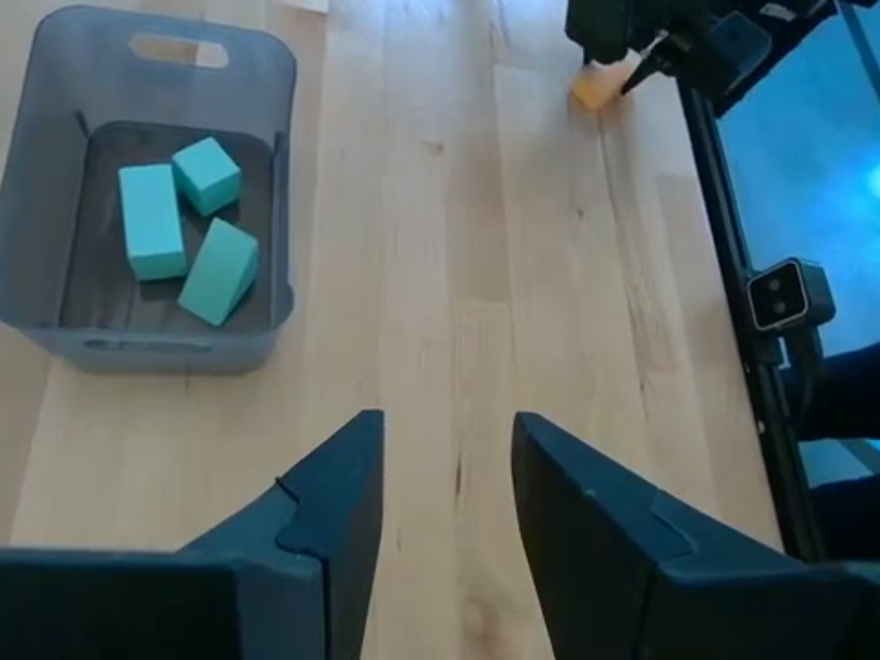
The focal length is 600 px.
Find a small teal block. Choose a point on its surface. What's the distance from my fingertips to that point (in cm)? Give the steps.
Where the fingertips would meet: pixel (450, 440), depth ≈ 11.0 cm
Small teal block: pixel (220, 277), depth ≈ 35.4 cm
Ahead = object depth − fingertip depth = 35.4 − 11.0 = 24.4 cm
Right of the fingertips ≈ -11.5 cm
Down from the fingertips ≈ -5.4 cm
Straight-line distance = √(ahead² + right² + down²) = √(24.4² + (-11.5)² + (-5.4)²) = 27.5 cm
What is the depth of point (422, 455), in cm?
37.0
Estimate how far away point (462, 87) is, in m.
0.498
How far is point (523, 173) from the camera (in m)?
0.478
